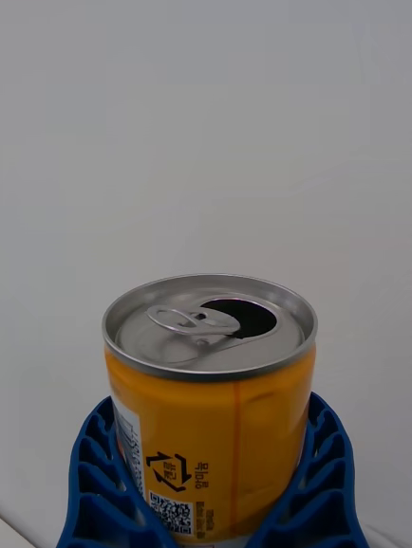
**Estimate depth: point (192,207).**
21.3 cm

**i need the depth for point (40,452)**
36.0 cm

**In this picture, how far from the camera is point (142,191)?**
22.5 cm

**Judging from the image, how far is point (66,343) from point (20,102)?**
18.1 cm

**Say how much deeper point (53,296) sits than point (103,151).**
5.6 cm

